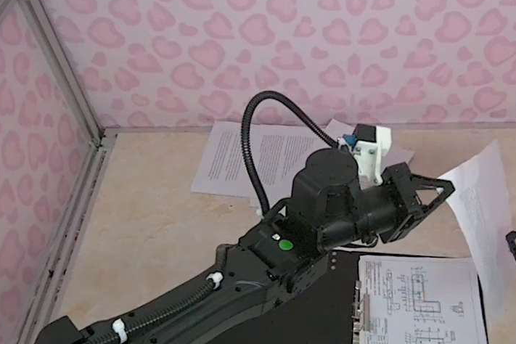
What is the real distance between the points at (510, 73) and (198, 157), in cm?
69.7
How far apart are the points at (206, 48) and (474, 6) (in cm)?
53.9
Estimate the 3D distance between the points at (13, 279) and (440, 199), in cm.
79.0
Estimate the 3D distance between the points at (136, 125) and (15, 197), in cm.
34.3
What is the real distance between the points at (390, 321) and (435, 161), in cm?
39.2
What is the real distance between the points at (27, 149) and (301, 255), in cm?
71.7
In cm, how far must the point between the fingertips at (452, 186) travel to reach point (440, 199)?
3.5
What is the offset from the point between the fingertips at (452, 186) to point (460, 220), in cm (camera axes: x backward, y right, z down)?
0.6, 0.9, 4.5
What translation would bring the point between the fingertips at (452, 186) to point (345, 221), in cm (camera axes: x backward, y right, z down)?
8.2, -14.1, 3.9
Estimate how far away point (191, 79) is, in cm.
116.7
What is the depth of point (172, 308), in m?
0.492
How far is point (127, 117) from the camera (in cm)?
125.0
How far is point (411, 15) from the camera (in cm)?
106.1
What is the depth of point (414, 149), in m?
1.179
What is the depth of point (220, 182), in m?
1.139
